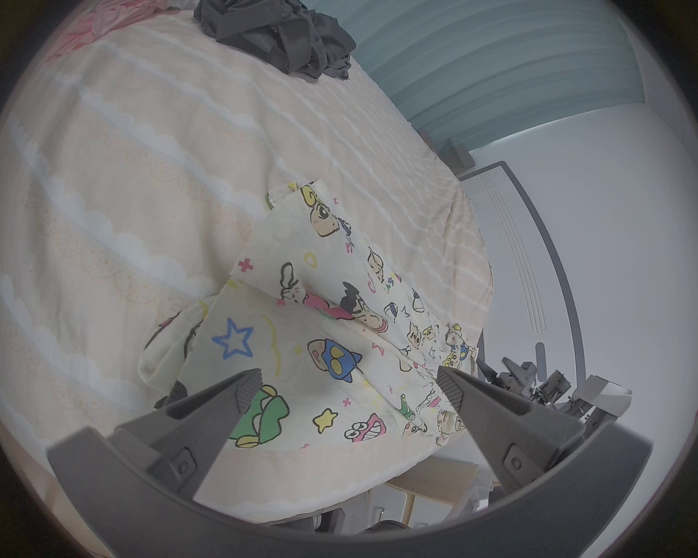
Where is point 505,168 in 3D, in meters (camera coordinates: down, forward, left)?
(-0.743, 0.908, -1.057)

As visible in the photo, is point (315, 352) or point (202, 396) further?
point (315, 352)

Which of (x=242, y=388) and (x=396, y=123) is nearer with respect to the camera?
(x=242, y=388)

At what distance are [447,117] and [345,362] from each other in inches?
67.99

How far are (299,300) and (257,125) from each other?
188 mm

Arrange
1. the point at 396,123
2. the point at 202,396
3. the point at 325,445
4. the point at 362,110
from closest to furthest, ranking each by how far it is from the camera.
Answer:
1. the point at 202,396
2. the point at 325,445
3. the point at 362,110
4. the point at 396,123

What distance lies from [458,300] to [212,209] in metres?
0.559

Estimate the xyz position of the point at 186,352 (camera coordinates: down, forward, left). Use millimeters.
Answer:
(42, 83, 93)

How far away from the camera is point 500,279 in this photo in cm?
74.7

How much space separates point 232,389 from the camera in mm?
64

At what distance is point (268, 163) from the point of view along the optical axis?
15.4cm

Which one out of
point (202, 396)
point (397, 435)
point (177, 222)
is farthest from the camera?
point (397, 435)

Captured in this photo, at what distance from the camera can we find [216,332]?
9.4 cm

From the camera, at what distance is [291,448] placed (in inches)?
4.27

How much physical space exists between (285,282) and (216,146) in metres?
0.135

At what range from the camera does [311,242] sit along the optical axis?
0.128 metres

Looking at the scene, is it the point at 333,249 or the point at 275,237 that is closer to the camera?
the point at 275,237

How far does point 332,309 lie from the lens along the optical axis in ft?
0.458

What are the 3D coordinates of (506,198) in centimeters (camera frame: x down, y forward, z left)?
(-47.5, 85.1, -93.3)

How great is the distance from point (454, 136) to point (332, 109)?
1.507 m

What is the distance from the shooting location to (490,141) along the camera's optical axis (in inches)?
41.66

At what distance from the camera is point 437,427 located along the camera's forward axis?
0.264 metres

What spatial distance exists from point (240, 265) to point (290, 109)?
0.239 m
